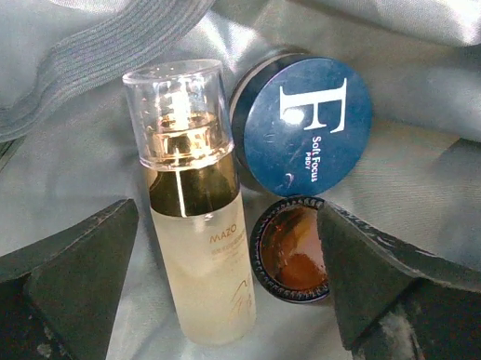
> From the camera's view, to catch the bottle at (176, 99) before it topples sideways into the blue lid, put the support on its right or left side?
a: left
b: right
b: right
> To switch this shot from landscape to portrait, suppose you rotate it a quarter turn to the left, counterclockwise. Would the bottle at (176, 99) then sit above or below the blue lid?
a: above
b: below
b: below
